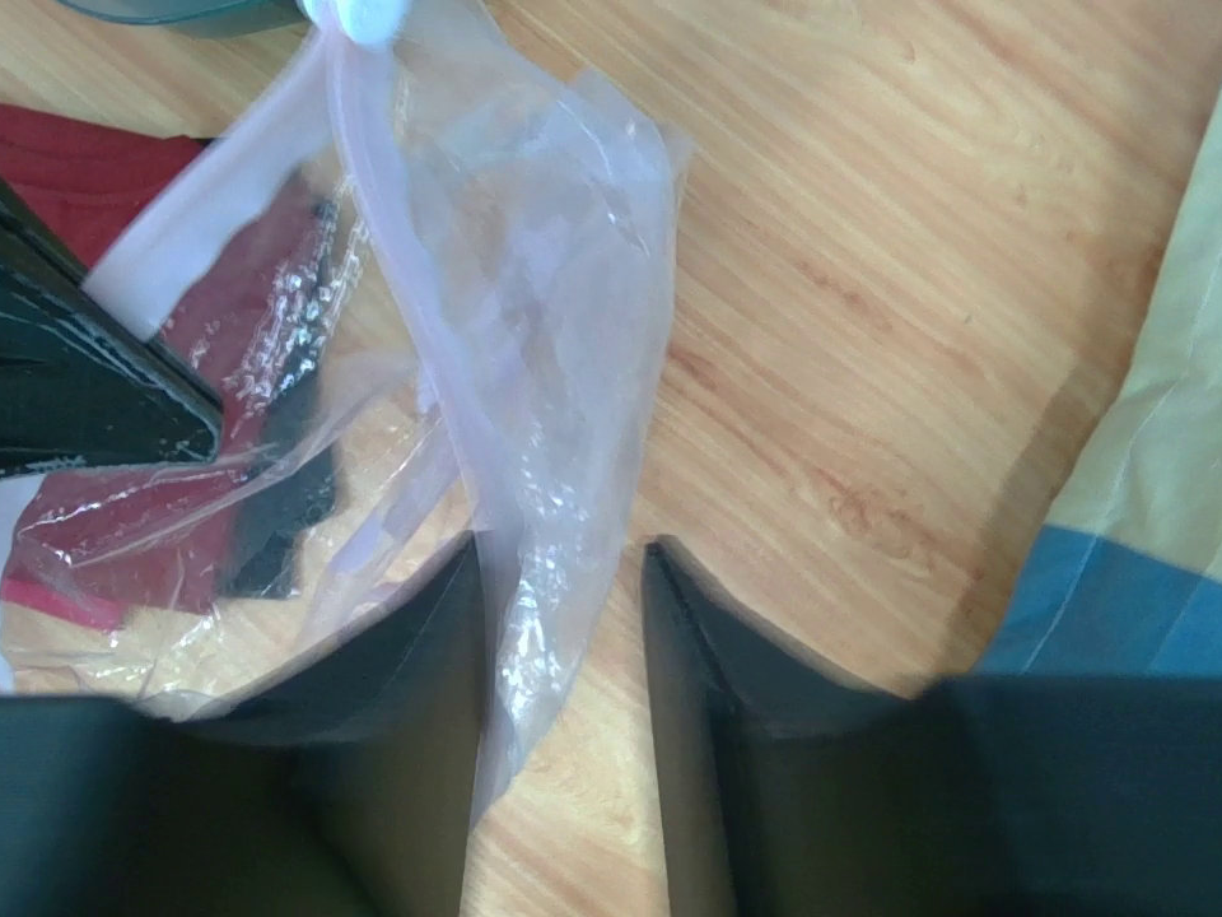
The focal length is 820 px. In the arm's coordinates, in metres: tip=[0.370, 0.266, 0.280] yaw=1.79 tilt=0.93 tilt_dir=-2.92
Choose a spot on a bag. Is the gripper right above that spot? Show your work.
Bag: pixel (336, 224)
Where the gripper would land: (576, 517)
Gap right in the image ≈ -0.115 m
Gap up in the image ≈ 0.143 m
Image right, in the arm's axes = (cos(yaw), sin(yaw)) = (cos(1.79), sin(1.79)) = (-0.217, 0.976)
Image up, in the arm's axes = (-sin(yaw), cos(yaw)) = (-0.976, -0.217)
Move = gap right * image right + gap up * image up = -0.115 * (-0.217, 0.976) + 0.143 * (-0.976, -0.217) = (-0.115, -0.143) m
Goal = tip + move = (0.370, 0.266) + (-0.115, -0.143) = (0.255, 0.123) m
Distance to move = sqrt((-0.115)^2 + (-0.143)^2) = 0.184 m
Lined up (within 0.02 m)? 0.184 >= 0.02, so no
